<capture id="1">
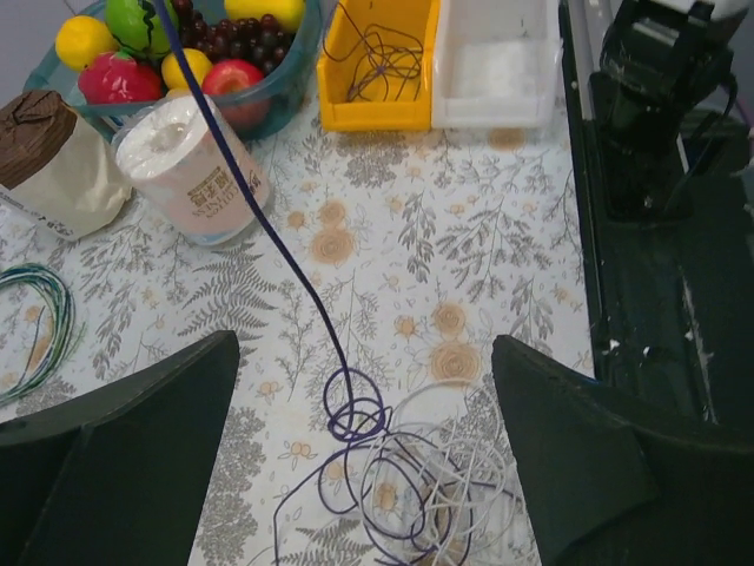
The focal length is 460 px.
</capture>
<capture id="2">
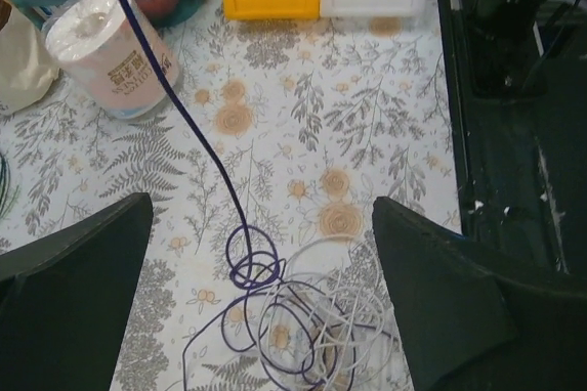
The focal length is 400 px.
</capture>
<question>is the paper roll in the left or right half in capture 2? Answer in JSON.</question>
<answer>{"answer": "left"}</answer>
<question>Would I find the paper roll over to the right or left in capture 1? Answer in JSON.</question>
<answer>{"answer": "left"}</answer>
